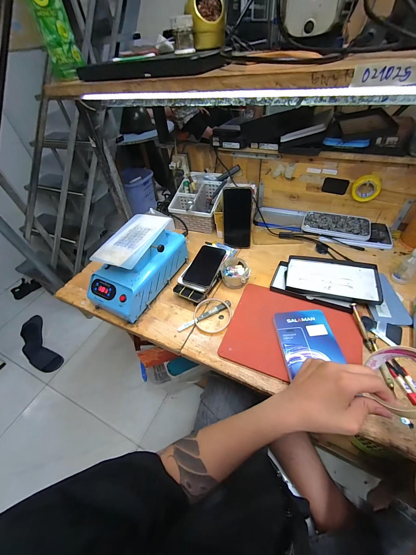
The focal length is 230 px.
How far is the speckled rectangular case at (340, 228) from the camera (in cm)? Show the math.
Edges: (302, 222), (371, 231)
Physical size ≈ 20.4 cm
Size in the image = √((371 − 302)² + (231 − 222)²) = 70 px
Depth = focal length × physical size ÷ size in the image = 230 × 20.4 ÷ 70 = 67.0 cm
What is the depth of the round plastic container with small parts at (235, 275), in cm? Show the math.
Edges: (235, 257), (235, 289)
Physical size ≈ 7.9 cm
Size in the image = 289 − 257 = 32 px
Depth = focal length × physical size ÷ size in the image = 230 × 7.9 ÷ 32 = 56.8 cm
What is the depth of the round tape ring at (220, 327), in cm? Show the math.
Edges: (193, 315), (232, 315)
Physical size ≈ 8.8 cm
Size in the image = 232 − 193 = 39 px
Depth = focal length × physical size ÷ size in the image = 230 × 8.8 ÷ 39 = 51.9 cm
